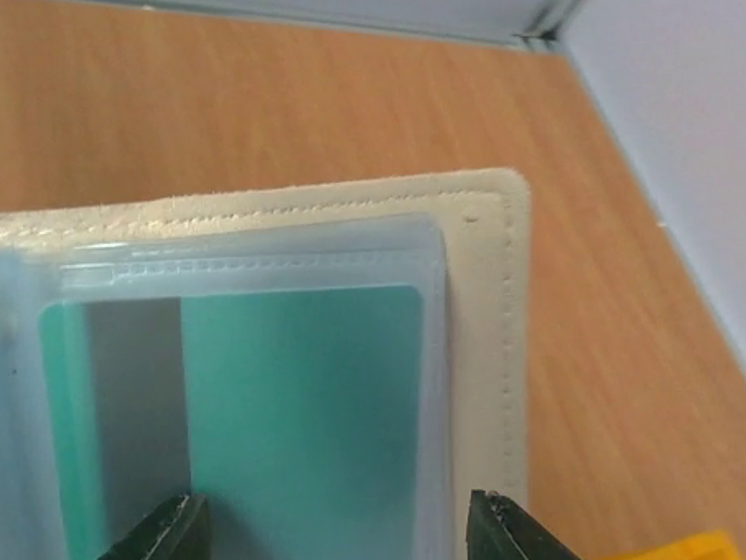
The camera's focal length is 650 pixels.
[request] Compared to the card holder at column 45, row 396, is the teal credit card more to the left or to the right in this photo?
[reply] right
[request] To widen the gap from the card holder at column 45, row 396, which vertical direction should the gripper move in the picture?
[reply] down
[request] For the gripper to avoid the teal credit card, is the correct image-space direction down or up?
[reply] down
